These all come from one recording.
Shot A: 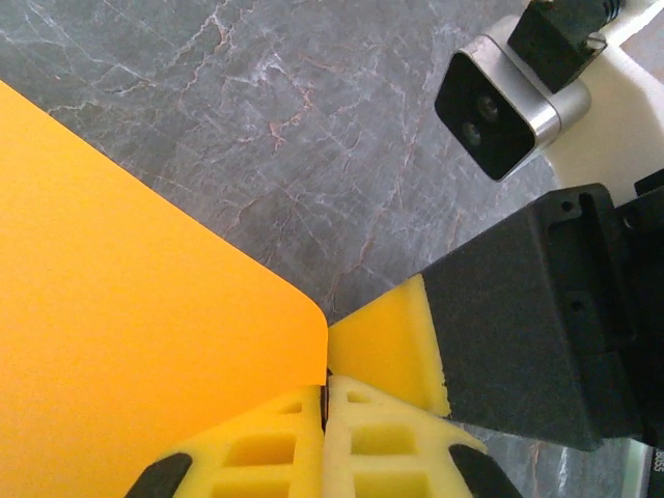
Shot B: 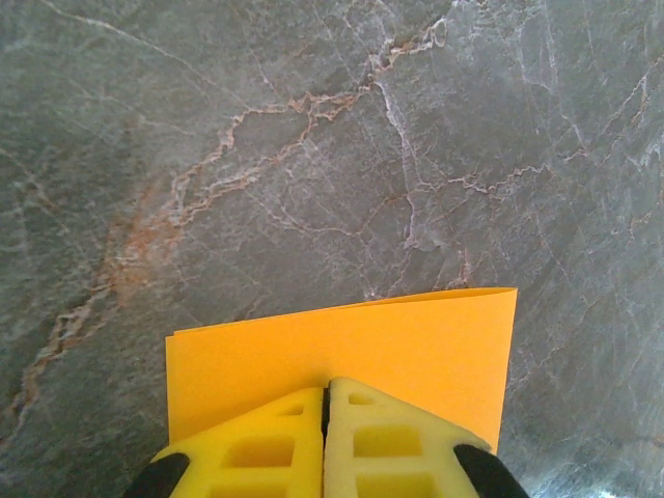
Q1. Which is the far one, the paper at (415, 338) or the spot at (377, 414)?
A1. Looks like the paper at (415, 338).

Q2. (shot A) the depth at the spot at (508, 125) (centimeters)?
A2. I'd say 13.0 centimeters.

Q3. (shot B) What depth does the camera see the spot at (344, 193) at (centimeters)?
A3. About 9.0 centimeters.

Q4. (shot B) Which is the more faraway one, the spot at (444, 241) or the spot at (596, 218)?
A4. The spot at (596, 218) is the more distant one.

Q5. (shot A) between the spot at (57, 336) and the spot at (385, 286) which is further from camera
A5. Farther: the spot at (385, 286)

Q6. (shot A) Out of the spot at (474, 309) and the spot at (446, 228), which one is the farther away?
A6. The more distant is the spot at (446, 228).

